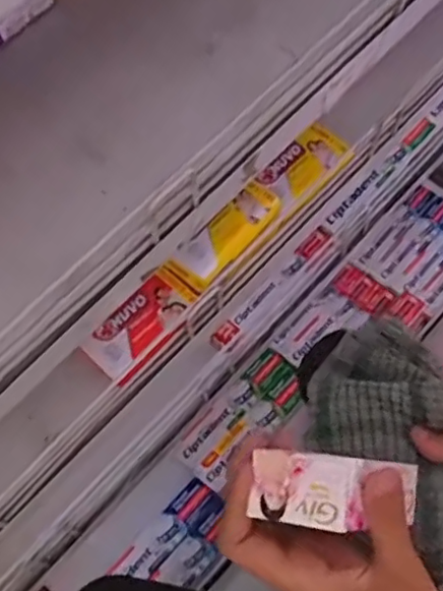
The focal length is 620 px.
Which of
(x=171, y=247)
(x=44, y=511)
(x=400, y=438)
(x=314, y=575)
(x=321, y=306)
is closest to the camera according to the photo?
(x=314, y=575)

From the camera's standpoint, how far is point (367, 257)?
0.977 metres

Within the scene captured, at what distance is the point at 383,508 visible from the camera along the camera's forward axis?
0.951 feet

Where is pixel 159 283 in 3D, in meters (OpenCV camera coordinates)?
(-0.049, -0.008, 0.507)

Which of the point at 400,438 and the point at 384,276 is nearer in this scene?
the point at 400,438

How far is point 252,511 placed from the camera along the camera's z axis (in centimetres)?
30.5

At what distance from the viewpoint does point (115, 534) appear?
81.5 centimetres

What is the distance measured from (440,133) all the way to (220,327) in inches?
13.93

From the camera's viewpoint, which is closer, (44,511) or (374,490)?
(374,490)

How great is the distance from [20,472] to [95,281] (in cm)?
17.2

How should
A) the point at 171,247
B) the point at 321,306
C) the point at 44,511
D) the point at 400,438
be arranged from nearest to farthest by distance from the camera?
the point at 400,438 → the point at 171,247 → the point at 44,511 → the point at 321,306

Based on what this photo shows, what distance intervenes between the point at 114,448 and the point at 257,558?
33.4 centimetres

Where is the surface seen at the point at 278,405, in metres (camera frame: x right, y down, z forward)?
(0.082, 0.159, 0.881)

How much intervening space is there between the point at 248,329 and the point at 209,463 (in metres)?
0.282

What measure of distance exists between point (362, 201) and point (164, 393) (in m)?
0.303

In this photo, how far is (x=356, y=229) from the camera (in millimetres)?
711

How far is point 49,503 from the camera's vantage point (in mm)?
577

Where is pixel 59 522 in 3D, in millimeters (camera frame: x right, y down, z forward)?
(-155, 216, 581)

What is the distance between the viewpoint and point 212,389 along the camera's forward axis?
654 mm

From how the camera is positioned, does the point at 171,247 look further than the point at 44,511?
No

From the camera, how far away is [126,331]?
49.5 cm

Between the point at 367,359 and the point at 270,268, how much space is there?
0.872 feet

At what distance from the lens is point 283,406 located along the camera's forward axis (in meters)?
0.882
